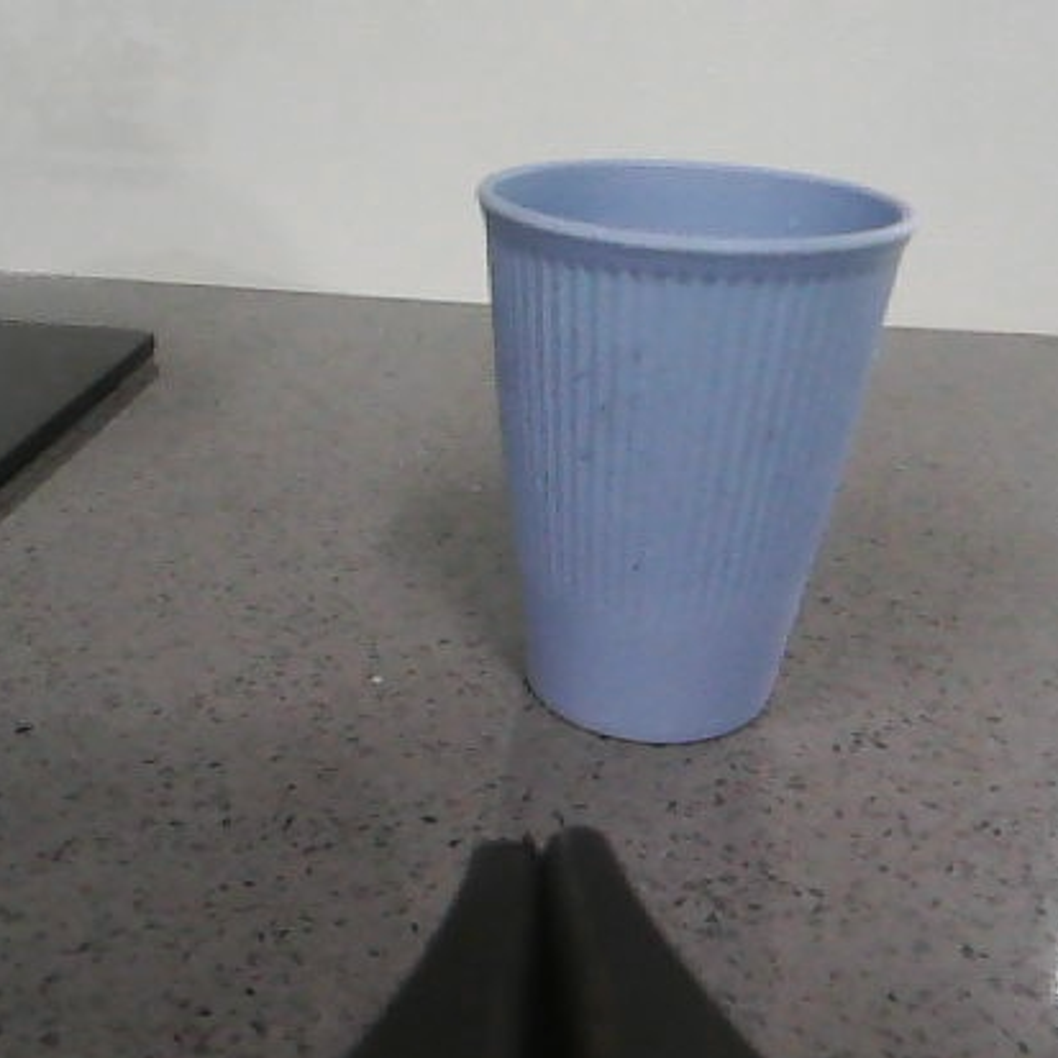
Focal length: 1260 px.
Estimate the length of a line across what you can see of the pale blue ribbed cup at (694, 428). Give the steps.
Real size ≈ 12.6 cm
Edges: (694, 162), (694, 741)
Size in the image = 741 − 162 = 579 px
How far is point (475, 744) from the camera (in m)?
0.262
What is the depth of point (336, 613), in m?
0.310
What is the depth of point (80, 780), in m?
0.245
